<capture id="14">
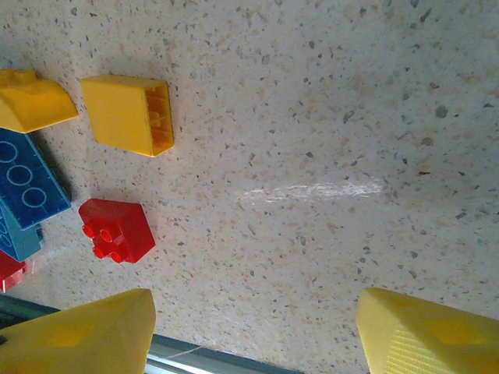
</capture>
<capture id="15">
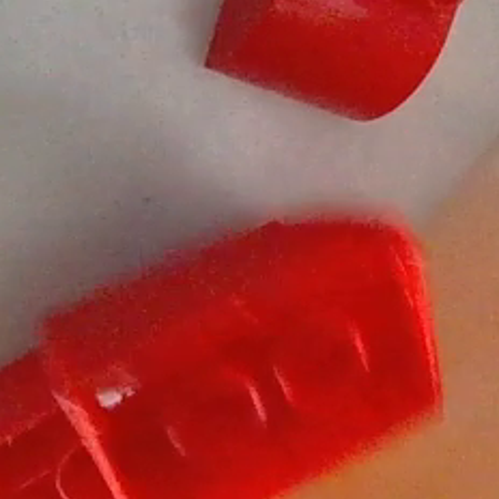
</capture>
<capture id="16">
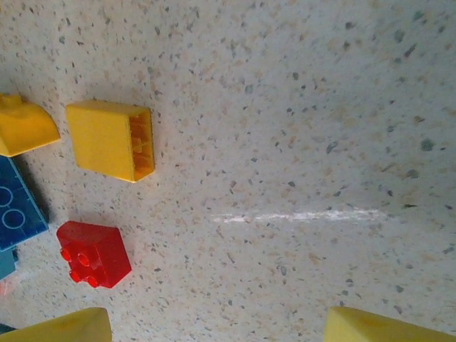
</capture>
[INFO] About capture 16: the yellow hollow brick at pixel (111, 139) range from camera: 14 centimetres
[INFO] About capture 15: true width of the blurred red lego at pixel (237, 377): 6 centimetres
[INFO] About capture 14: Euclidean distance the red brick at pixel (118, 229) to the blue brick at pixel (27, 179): 7 centimetres
